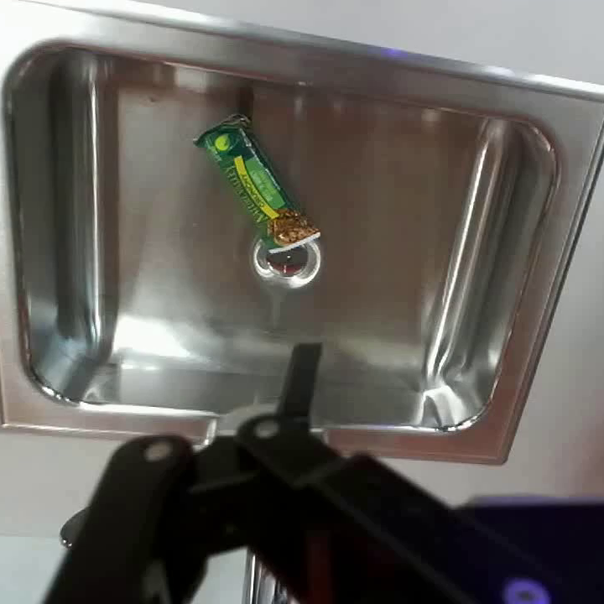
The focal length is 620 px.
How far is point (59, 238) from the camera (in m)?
0.55
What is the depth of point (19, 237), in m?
0.48
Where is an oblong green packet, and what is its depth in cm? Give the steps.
Pixel: (227, 141)
Opposite edges: (217, 124), (295, 247)
Span in the image = √((295 - 217)² + (247 - 124)²) = 146 px
True span ≈ 13.1 cm
Distance from the camera = focal length × true span / span in the image = 620 × 13.1 / 146 = 55.6 cm
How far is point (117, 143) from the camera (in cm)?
55.3
